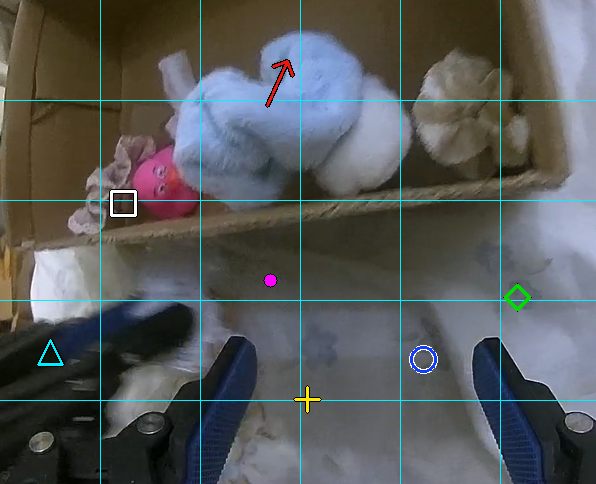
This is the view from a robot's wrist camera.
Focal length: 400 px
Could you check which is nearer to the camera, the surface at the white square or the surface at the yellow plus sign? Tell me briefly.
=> It's the surface at the yellow plus sign.
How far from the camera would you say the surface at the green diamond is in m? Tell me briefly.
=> About 0.138 m.
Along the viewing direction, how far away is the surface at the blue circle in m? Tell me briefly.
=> That's 0.161 m.
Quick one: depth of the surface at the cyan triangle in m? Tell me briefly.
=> About 0.151 m from the camera.
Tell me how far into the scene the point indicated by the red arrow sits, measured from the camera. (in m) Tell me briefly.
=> 0.150 m from the camera.
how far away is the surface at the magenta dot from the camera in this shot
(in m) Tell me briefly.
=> 0.202 m or so.
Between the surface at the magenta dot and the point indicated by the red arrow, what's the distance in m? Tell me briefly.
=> Just about 0.107 m.
